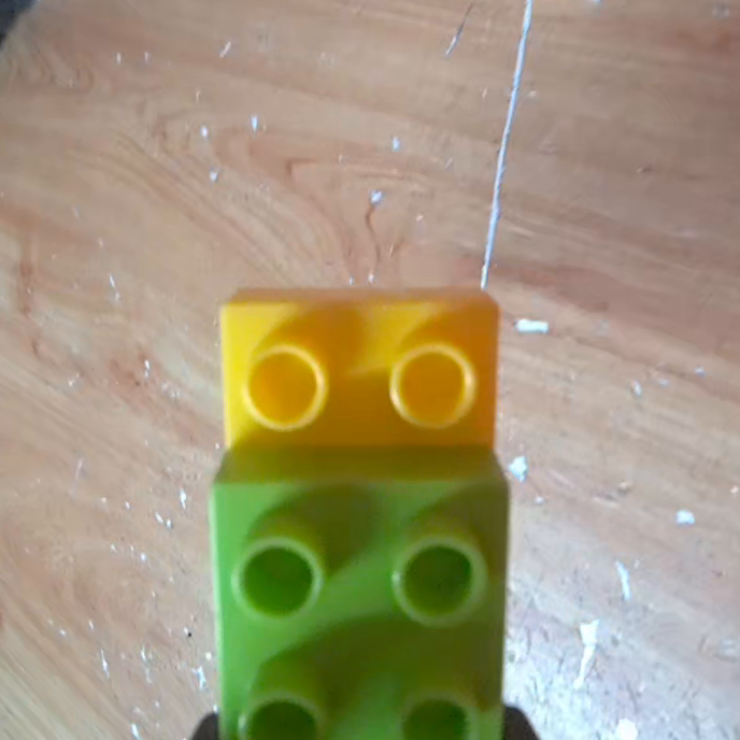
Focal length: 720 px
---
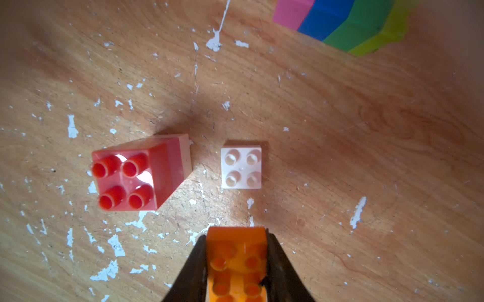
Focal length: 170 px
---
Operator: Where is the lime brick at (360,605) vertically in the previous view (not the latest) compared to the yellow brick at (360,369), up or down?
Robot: down
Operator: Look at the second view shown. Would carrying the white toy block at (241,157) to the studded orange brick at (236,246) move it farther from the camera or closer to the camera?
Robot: closer
